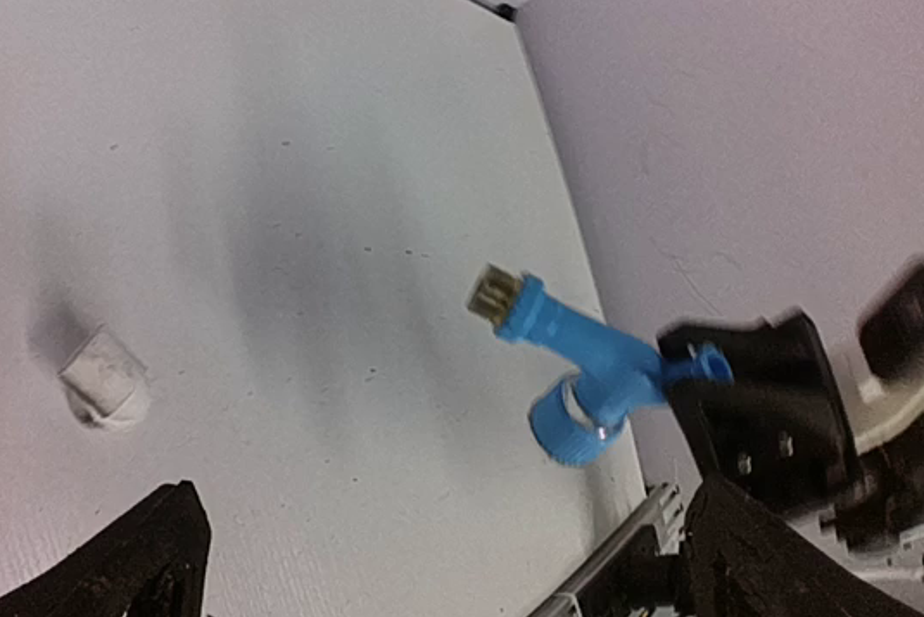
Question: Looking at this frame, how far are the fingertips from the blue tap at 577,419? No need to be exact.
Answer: 0.15 meters

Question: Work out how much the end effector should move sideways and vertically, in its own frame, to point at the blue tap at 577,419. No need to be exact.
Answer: 0.05 meters to the right, 0.08 meters down

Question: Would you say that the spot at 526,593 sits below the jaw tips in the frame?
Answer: yes

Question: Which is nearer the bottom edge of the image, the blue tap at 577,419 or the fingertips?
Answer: the fingertips

